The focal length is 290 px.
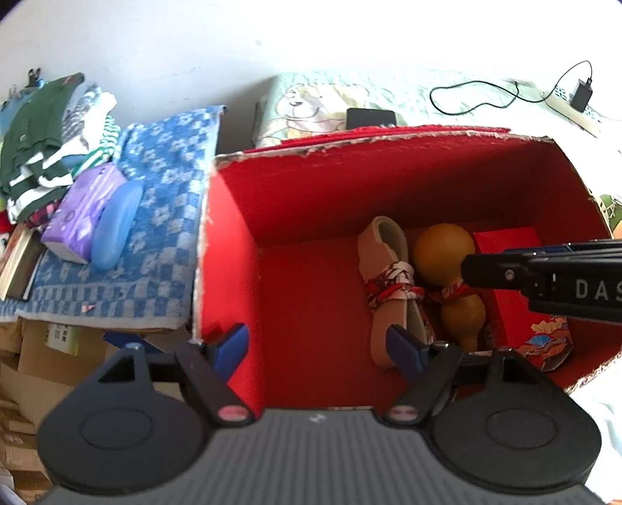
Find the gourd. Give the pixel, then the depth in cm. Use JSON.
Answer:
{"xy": [447, 279], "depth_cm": 22.5}

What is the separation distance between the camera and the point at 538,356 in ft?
0.59

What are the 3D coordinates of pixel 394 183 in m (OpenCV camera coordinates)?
(0.062, -0.063, 0.229)

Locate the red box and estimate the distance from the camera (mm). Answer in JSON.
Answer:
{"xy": [350, 202], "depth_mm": 247}

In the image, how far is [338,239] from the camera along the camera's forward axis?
295mm

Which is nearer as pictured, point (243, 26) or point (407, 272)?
point (407, 272)

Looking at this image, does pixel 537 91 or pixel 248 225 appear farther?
pixel 537 91

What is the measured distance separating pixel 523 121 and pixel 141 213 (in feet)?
2.17

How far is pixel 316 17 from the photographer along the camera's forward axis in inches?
15.18

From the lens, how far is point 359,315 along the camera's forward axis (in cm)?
25.9

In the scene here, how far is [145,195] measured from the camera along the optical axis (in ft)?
1.24

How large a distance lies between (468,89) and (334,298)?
0.48 metres

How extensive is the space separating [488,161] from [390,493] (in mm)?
252

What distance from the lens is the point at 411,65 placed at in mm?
470

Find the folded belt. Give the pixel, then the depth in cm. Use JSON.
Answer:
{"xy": [385, 295], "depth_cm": 22.8}

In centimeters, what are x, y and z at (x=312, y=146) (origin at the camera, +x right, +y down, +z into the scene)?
(-0.5, -7.6, 18.5)

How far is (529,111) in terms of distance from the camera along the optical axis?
40.2 cm

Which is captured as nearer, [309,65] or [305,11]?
[305,11]

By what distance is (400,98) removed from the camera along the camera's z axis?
0.42 m

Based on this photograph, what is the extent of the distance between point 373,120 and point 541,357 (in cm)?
35.9
